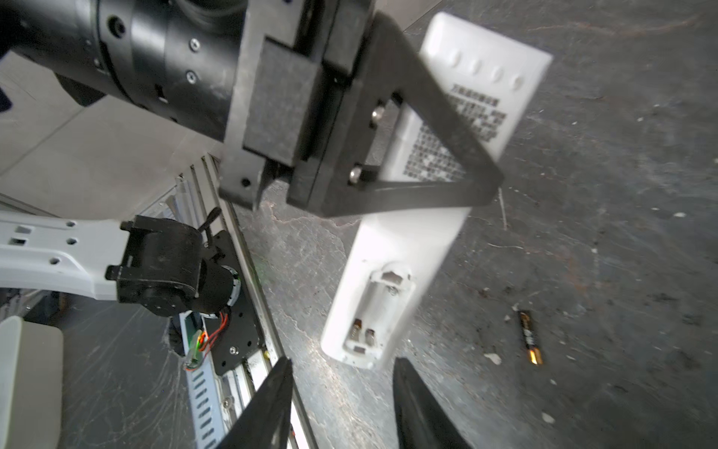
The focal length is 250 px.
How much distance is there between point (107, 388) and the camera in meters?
0.369

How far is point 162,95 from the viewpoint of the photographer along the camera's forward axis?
0.315ft

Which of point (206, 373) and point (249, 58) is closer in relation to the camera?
point (249, 58)

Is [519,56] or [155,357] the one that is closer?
[519,56]

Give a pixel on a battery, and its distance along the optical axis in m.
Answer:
(530,337), 0.232 m

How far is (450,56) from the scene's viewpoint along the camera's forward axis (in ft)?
0.313

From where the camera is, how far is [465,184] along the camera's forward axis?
0.352 ft

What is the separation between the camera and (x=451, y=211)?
0.120 m

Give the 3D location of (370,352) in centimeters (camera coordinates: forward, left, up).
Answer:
(15.9, -1.7, -7.5)

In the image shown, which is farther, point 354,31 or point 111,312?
point 111,312

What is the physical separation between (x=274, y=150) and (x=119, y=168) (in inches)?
23.23

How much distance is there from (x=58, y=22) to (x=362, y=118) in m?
0.109

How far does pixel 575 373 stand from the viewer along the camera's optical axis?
0.216 metres

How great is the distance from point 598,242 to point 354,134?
301 millimetres

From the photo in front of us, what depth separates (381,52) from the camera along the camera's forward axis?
7.9cm

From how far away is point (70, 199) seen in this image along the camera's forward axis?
1.561 ft

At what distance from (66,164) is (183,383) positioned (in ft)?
1.369

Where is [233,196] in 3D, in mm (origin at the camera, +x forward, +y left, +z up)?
(81, 35, 9)
